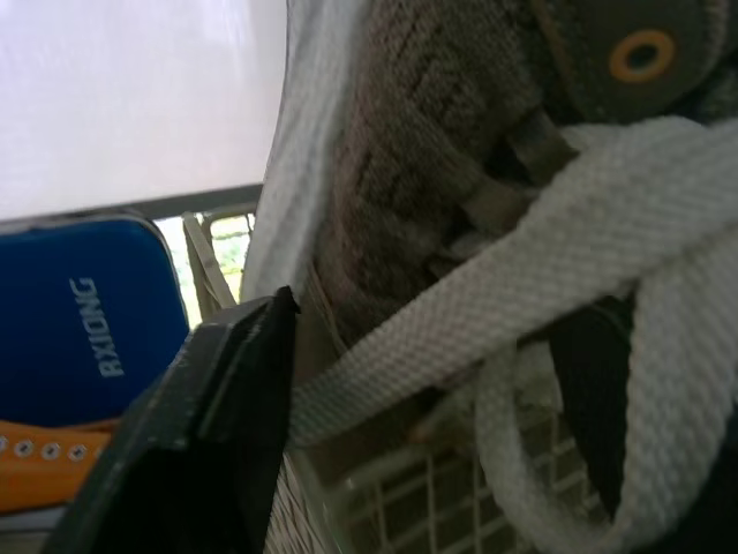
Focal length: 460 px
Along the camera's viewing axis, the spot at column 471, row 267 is 71 millimetres out.
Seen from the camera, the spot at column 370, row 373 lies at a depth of 83 millimetres.
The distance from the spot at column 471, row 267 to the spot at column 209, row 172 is 651 millimetres.
